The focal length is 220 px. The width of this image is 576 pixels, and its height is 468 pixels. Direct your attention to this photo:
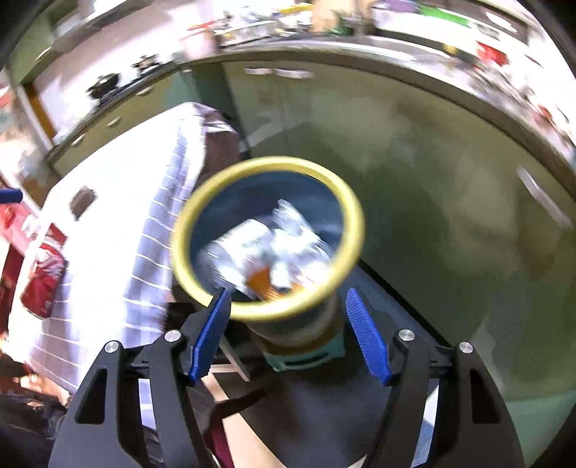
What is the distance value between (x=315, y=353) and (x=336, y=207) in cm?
38.9

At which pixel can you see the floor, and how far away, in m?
[324, 408], 0.607 m

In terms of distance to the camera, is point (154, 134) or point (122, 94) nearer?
point (154, 134)

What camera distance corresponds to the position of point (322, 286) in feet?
0.665

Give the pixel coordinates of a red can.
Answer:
(43, 281)

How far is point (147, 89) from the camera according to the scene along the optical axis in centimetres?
112.2

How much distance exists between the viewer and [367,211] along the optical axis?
61.0 cm

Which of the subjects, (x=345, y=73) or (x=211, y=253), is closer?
(x=211, y=253)

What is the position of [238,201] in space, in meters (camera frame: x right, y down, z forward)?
(-0.077, -0.057, 0.348)

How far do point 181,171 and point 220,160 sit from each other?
284 mm

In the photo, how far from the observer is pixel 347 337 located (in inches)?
29.46

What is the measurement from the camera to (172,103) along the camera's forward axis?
4.377 ft

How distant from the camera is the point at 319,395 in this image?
63.8cm

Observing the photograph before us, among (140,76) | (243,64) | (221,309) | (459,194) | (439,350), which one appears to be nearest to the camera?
(439,350)

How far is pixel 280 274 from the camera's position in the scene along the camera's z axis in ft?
1.086

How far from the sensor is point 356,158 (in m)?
0.511

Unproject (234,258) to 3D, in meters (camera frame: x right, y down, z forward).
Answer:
(-0.065, 0.026, 0.270)

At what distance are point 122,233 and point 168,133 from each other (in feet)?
0.799

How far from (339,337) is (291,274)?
0.318 m
